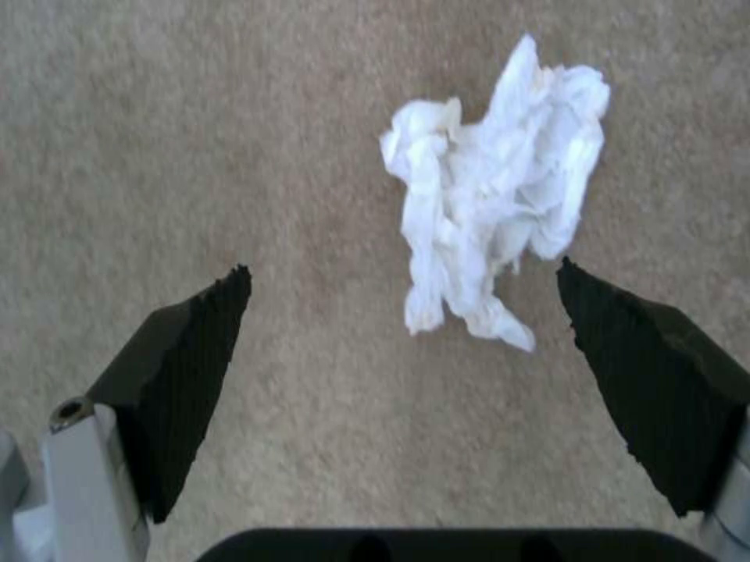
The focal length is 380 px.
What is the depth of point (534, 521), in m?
0.169
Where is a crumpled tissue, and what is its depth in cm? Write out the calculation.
Location: (492, 194)
Edges: (381, 156), (579, 219)
Span in pixels = sqrt((579 - 381)^2 + (219 - 156)^2) = 208 px
Actual span: about 8.2 cm
Depth = focal length * actual span / span in pixels = 380 * 8.2 / 208 = 15.0 cm
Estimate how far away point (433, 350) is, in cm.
18.0
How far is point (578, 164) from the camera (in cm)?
14.6
